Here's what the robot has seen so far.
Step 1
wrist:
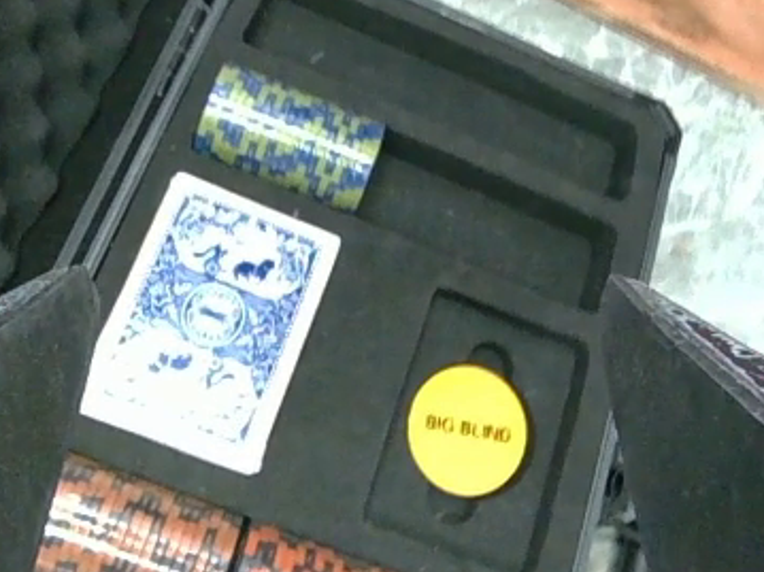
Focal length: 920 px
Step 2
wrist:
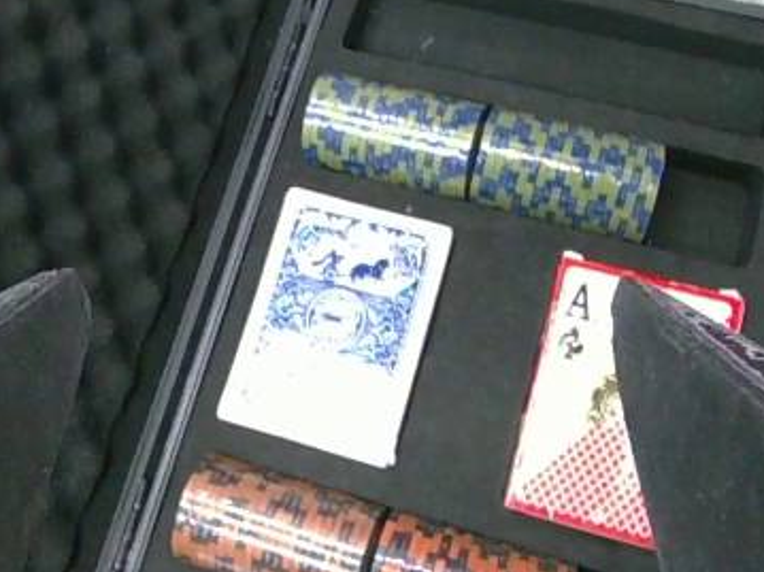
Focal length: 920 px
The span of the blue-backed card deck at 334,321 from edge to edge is 6.6 centimetres.
